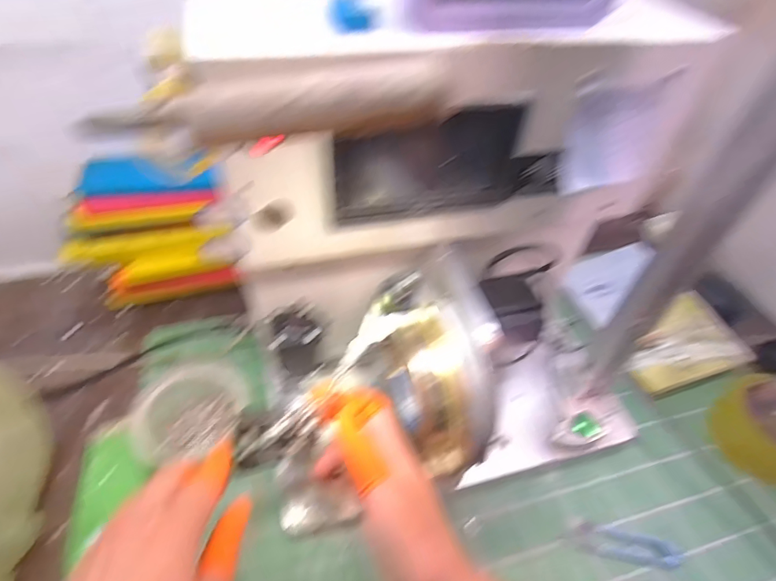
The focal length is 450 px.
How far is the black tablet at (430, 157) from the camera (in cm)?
31.5
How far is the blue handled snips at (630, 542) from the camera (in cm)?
39.7
